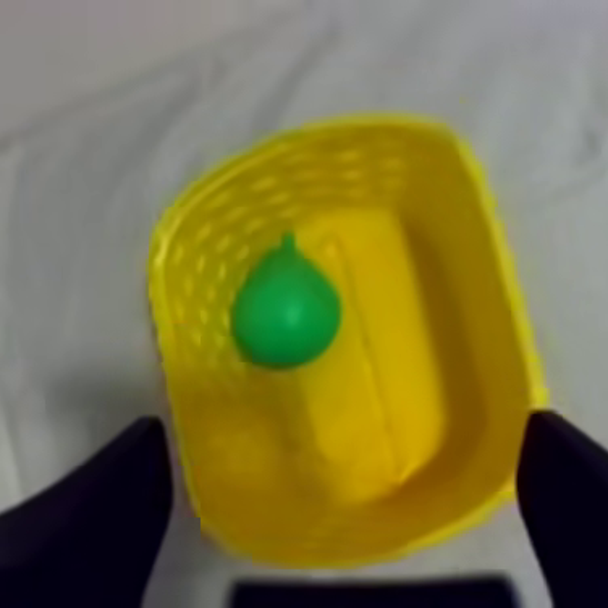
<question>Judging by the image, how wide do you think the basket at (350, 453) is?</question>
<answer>19.3 cm</answer>
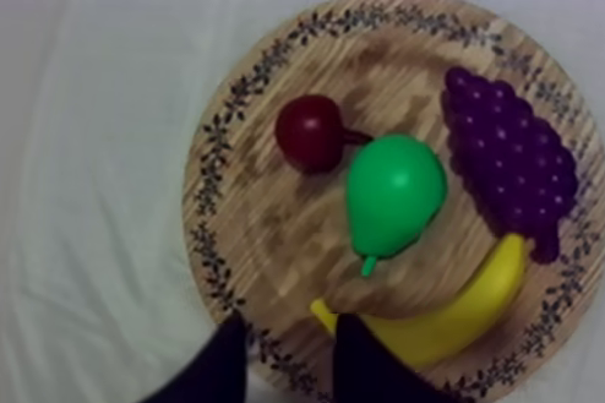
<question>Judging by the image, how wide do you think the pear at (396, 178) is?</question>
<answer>7.1 cm</answer>
